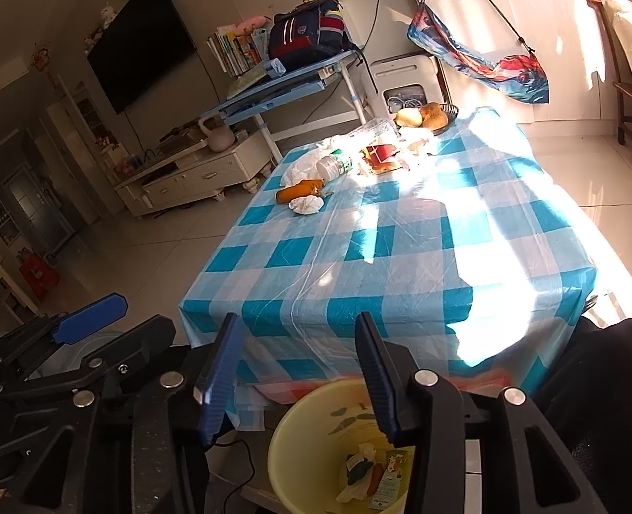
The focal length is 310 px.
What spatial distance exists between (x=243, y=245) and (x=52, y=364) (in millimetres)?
566

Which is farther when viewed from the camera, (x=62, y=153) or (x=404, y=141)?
(x=62, y=153)

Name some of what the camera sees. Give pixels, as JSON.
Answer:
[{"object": "black trousers", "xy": [617, 390]}]

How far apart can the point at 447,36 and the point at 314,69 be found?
1.874ft

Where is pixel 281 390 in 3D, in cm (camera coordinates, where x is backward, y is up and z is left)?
(-45.5, -21.3, 5.3)

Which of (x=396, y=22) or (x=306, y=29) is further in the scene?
(x=396, y=22)

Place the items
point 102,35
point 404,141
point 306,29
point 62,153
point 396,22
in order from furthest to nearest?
1. point 62,153
2. point 102,35
3. point 396,22
4. point 306,29
5. point 404,141

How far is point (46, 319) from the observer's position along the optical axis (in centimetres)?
14.6

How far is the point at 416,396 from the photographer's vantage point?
0.243 ft

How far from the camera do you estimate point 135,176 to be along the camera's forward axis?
2.11 meters

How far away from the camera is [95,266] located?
2239 mm

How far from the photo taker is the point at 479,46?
0.91 meters

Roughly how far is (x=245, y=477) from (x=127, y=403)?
2.094 ft

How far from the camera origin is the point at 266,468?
21.05 inches

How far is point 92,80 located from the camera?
6.438 ft

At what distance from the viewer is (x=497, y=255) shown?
248 millimetres

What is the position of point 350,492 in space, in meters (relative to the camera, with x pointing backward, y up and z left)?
(-0.436, -0.432, -0.071)

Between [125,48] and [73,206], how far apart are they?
10.559ft
